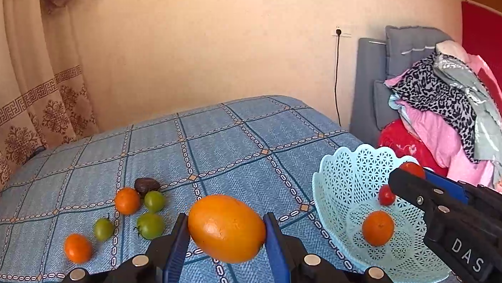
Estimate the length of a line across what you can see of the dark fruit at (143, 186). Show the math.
Actual size ≈ 3.5 cm
Edge pixels: (135, 190), (157, 180)
Apparent size = √((157 − 135)² + (190 − 180)²) = 24 px
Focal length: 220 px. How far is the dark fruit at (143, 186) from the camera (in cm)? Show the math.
Distance = focal length × actual size ÷ apparent size = 220 × 3.5 ÷ 24 = 32.1 cm
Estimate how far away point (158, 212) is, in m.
0.292
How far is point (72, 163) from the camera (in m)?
0.399
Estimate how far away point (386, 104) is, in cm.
112.0
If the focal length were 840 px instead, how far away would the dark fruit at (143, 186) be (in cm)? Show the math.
Distance = focal length × actual size ÷ apparent size = 840 × 3.5 ÷ 24 = 122.5 cm
